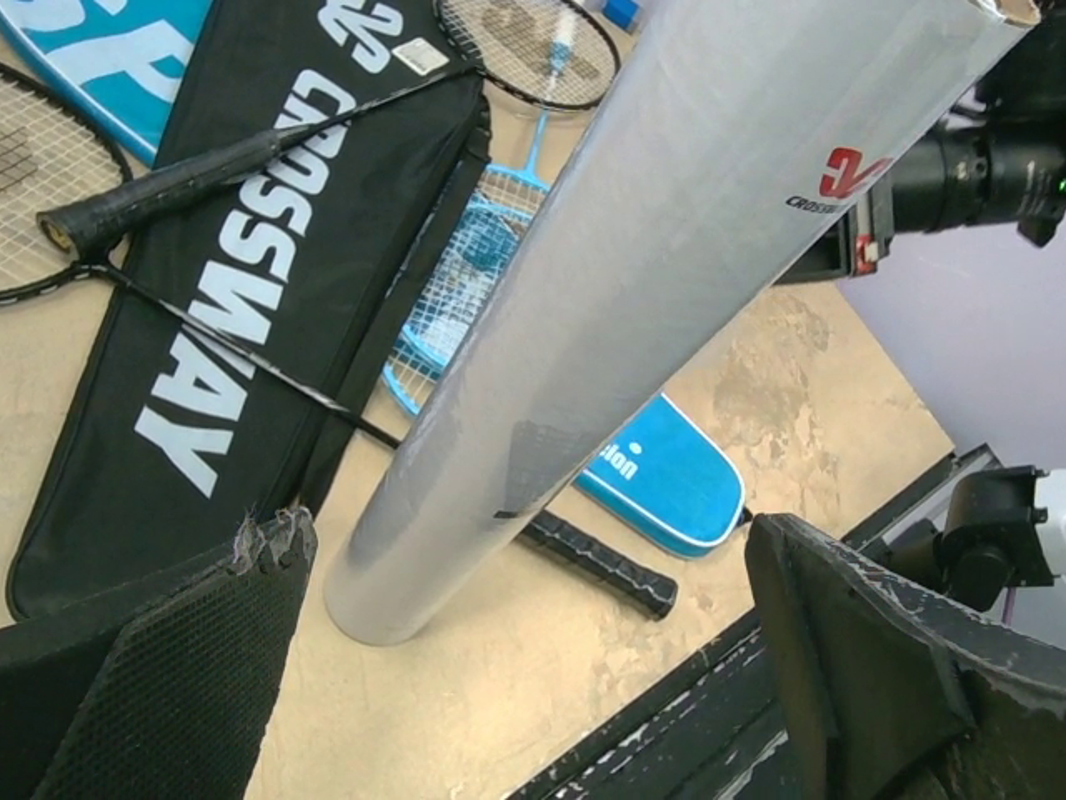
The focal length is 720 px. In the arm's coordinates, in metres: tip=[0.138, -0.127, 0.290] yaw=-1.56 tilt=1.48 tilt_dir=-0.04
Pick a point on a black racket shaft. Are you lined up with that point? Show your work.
Black racket shaft: at (85, 225)
Where the gripper would land if lowered vertically: (305, 762)
Gap right in the image: about -0.185 m
Gap up in the image: about 0.255 m
Image right, in the arm's axes = (cos(yaw), sin(yaw)) = (cos(-1.56), sin(-1.56)) = (0.011, -1.000)
Image up, in the arm's axes = (-sin(yaw), cos(yaw)) = (1.000, 0.011)
Move = gap right * image right + gap up * image up = -0.185 * (0.011, -1.000) + 0.255 * (1.000, 0.011) = (0.253, 0.188) m
Target = tip + move = (0.138, -0.127) + (0.253, 0.188) = (0.391, 0.061) m
Distance to move = sqrt(0.253^2 + 0.188^2) = 0.315 m
Lined up (within 0.02 m)? 0.315 >= 0.02, so no
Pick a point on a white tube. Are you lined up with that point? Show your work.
White tube: at (712, 179)
Where the gripper would land if lowered vertically: (305, 762)
Gap right in the image: about 0.012 m
Gap up in the image: about 0.059 m
Image right, in the arm's axes = (cos(yaw), sin(yaw)) = (cos(-1.56), sin(-1.56)) = (0.011, -1.000)
Image up, in the arm's axes = (-sin(yaw), cos(yaw)) = (1.000, 0.011)
Move = gap right * image right + gap up * image up = 0.012 * (0.011, -1.000) + 0.059 * (1.000, 0.011) = (0.059, -0.011) m
Target = tip + move = (0.138, -0.127) + (0.059, -0.011) = (0.197, -0.138) m
Distance to move = sqrt(0.059^2 + (-0.011)^2) = 0.060 m
Lined up (within 0.02 m)? 0.060 >= 0.02, so no
